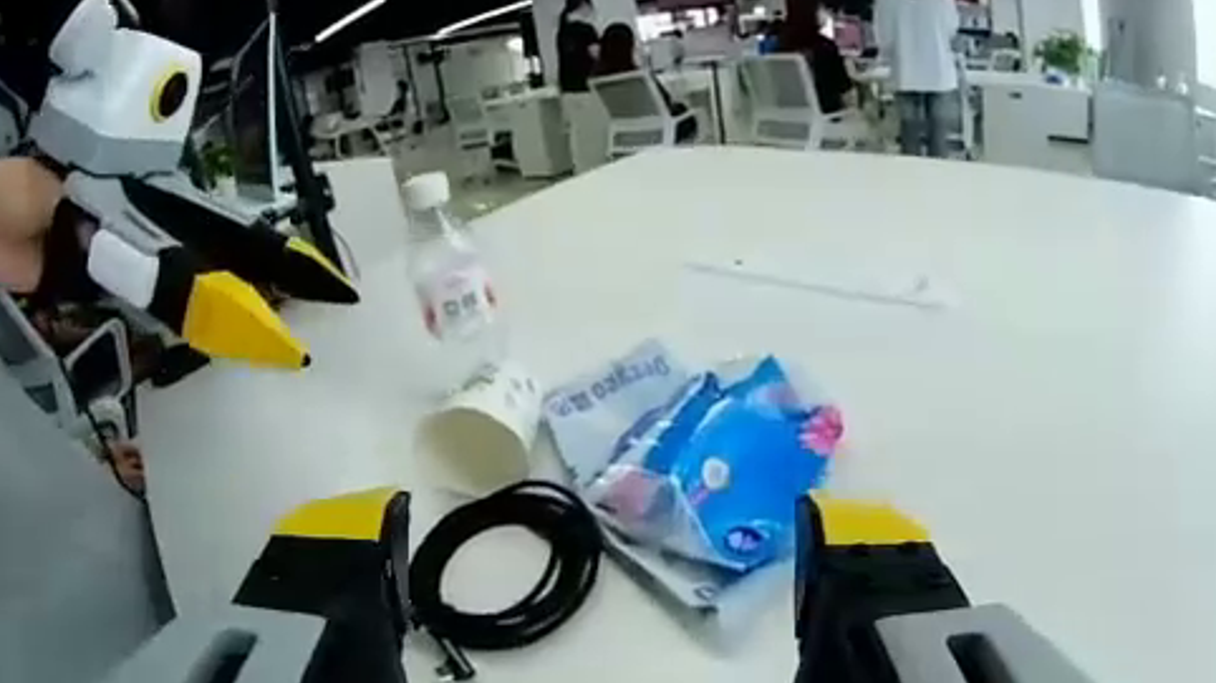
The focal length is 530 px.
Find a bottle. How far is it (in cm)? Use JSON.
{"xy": [452, 281], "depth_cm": 36.4}
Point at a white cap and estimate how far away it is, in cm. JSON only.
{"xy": [430, 187], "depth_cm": 35.6}
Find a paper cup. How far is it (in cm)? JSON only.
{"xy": [475, 444], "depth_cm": 29.2}
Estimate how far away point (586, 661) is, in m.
0.191
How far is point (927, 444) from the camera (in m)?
0.271
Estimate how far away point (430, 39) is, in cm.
503.1
